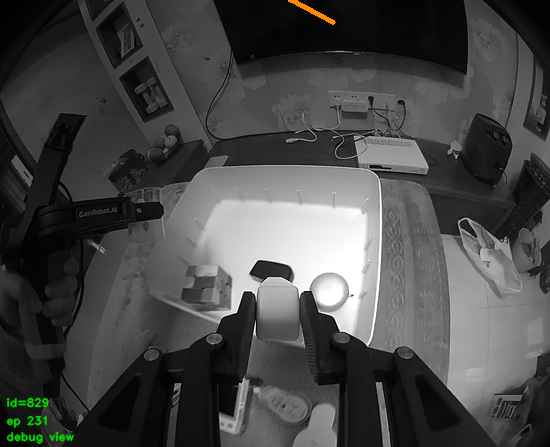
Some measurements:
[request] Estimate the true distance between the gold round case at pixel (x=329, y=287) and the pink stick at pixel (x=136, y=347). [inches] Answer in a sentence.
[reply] distance from the gold round case at pixel (x=329, y=287) to the pink stick at pixel (x=136, y=347) is roughly 13.0 inches
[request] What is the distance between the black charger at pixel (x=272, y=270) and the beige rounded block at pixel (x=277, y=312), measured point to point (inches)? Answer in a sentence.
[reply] Measured in 3D, the distance from the black charger at pixel (x=272, y=270) to the beige rounded block at pixel (x=277, y=312) is 7.4 inches.
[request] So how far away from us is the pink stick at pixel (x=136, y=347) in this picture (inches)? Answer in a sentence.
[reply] From where the picture was taken, the pink stick at pixel (x=136, y=347) is about 10.6 inches away.
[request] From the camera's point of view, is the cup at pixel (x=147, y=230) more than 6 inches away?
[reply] Yep.
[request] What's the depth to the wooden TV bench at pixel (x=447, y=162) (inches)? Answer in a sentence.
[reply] The wooden TV bench at pixel (x=447, y=162) lies at roughly 28.6 inches from the camera.
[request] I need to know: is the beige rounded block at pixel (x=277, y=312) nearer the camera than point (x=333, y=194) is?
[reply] Yep.
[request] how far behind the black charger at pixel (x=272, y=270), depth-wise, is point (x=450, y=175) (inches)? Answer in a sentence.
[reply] The depth of point (x=450, y=175) minus the depth of the black charger at pixel (x=272, y=270) comes out to 15.4 inches.
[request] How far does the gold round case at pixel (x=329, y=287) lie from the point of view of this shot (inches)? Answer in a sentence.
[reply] Seen from the camera, the gold round case at pixel (x=329, y=287) lies at a depth of 10.5 inches.
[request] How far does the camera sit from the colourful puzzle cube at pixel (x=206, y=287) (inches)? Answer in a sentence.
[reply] The camera is separated from the colourful puzzle cube at pixel (x=206, y=287) by 10.5 inches.
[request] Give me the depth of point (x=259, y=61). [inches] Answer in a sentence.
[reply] In this image, the depth of point (x=259, y=61) is roughly 27.1 inches.
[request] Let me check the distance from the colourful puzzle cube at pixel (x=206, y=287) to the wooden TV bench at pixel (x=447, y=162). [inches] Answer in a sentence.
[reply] The colourful puzzle cube at pixel (x=206, y=287) and the wooden TV bench at pixel (x=447, y=162) sit about 43.9 inches from each other.
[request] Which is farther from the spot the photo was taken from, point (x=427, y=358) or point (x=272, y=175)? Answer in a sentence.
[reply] Seen from the camera, of point (x=427, y=358) and point (x=272, y=175) the further one is point (x=272, y=175).
